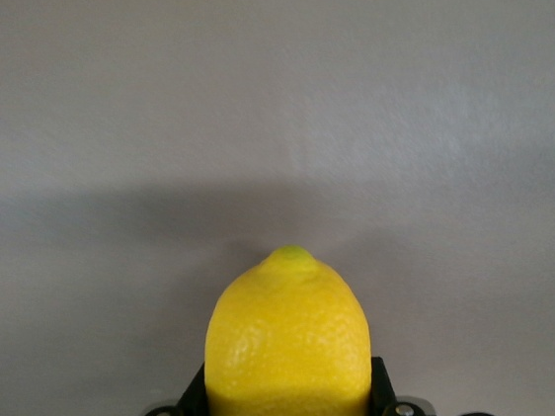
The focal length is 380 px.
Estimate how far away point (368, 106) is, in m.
0.18
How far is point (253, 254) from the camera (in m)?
0.19
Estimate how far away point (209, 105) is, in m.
0.18
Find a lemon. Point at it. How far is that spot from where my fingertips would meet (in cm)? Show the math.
Where the fingertips would meet: at (293, 374), depth ≈ 16.4 cm
Lemon: at (288, 352), depth ≈ 11.2 cm
Ahead = object depth - fingertip depth = 11.2 - 16.4 = -5.2 cm
Right of the fingertips ≈ 0.2 cm
Down from the fingertips ≈ -2.5 cm
Total distance = √(ahead² + right² + down²) = √((-5.2)² + 0.2² + (-2.5)²) = 5.8 cm
